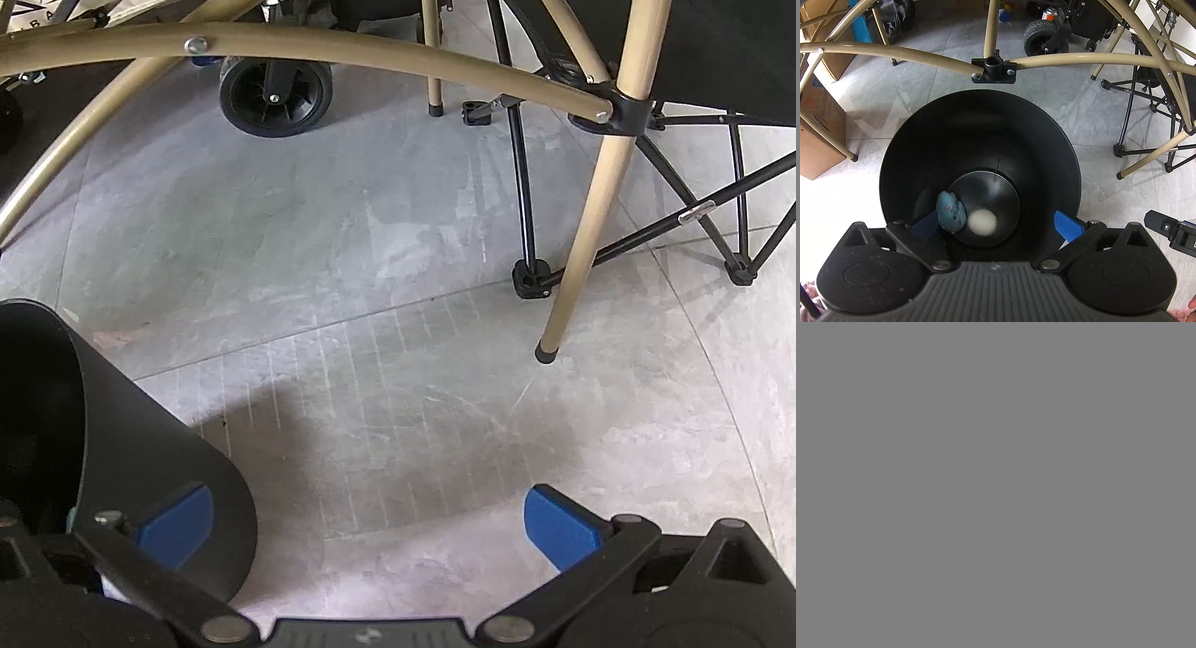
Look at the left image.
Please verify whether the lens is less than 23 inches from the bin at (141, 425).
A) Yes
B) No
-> A
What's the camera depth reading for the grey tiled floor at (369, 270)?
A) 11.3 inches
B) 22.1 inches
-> B
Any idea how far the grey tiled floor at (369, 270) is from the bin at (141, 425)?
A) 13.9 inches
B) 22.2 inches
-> A
